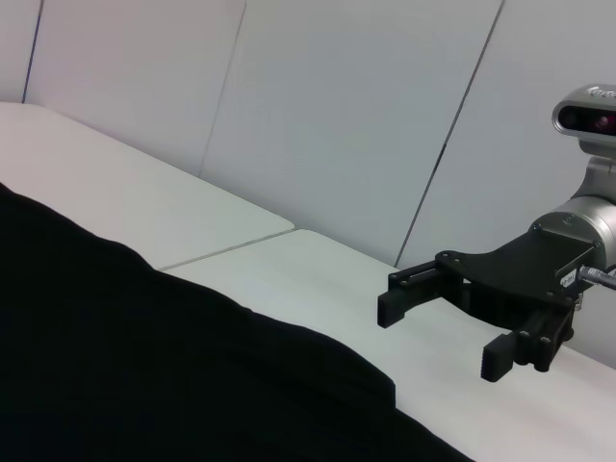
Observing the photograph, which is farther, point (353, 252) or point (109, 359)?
point (353, 252)

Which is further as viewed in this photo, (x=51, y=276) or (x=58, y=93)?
(x=58, y=93)

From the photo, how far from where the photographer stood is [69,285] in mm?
497

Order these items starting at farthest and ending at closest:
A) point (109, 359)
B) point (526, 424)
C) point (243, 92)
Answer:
1. point (243, 92)
2. point (526, 424)
3. point (109, 359)

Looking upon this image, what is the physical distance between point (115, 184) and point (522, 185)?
22.17 inches

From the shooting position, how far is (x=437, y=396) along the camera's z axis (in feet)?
1.806

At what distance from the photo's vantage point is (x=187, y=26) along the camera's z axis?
0.958 metres

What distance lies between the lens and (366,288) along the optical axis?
0.767 meters

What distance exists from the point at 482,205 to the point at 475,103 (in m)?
0.144

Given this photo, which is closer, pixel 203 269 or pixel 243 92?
pixel 203 269

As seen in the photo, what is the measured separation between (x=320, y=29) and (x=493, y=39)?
24.8 centimetres

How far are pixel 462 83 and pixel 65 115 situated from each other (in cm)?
70.5

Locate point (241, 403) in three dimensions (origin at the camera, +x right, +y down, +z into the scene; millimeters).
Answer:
(-42, 119, 414)

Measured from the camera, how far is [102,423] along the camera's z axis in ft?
1.182

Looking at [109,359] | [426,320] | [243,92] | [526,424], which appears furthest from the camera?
[243,92]

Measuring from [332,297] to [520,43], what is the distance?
1.400 feet

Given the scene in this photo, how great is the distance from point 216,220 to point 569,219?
495 millimetres

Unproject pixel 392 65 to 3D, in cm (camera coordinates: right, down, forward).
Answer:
(13.2, -24.5, 85.6)

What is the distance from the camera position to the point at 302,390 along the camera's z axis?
1.481ft

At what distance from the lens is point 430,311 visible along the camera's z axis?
764mm

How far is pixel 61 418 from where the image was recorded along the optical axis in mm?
353

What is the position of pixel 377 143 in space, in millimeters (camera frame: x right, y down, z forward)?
(115, -137, 886)

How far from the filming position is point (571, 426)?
22.91 inches
